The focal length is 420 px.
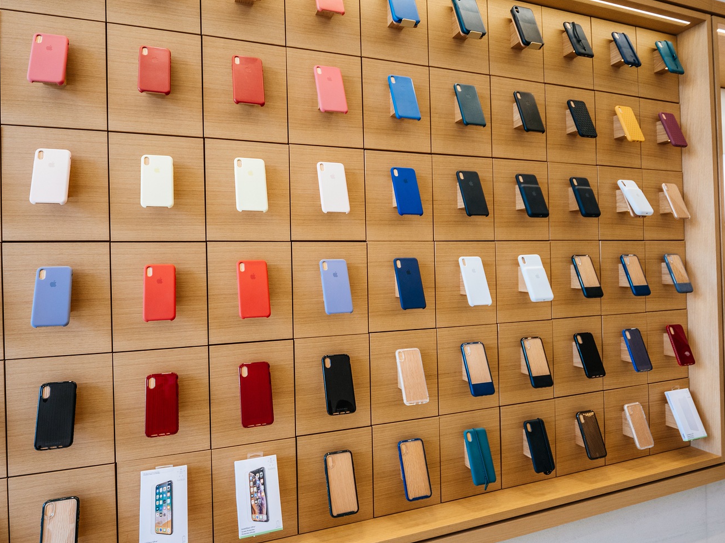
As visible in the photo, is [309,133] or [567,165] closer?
[309,133]

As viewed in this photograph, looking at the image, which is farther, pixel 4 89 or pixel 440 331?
pixel 440 331

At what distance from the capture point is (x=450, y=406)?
184cm

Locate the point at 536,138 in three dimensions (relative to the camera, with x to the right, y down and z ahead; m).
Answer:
(0.83, -0.64, 2.08)

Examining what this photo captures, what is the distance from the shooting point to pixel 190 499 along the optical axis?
1439 millimetres

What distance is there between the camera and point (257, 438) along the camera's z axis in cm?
154

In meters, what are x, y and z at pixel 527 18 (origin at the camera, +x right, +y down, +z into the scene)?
(0.75, -1.16, 1.98)

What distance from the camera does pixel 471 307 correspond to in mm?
1900

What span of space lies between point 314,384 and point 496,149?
1.34 meters

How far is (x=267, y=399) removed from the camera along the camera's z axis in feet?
4.81

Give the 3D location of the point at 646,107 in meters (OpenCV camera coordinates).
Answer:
(1.53, -0.89, 2.39)

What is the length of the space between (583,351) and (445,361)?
704mm

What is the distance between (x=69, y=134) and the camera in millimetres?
1343

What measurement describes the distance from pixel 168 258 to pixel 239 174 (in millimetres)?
388

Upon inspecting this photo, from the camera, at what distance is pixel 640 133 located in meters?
2.23

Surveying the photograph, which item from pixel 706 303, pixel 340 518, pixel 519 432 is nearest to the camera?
pixel 340 518

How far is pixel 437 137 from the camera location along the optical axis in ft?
6.13

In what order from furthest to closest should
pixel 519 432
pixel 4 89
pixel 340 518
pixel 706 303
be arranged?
pixel 706 303 > pixel 519 432 > pixel 340 518 > pixel 4 89

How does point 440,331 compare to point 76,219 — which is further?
point 440,331

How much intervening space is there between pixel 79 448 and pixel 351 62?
1.75 metres

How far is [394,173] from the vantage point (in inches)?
67.4

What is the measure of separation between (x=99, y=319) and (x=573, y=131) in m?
2.22

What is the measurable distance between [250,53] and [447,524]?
198cm
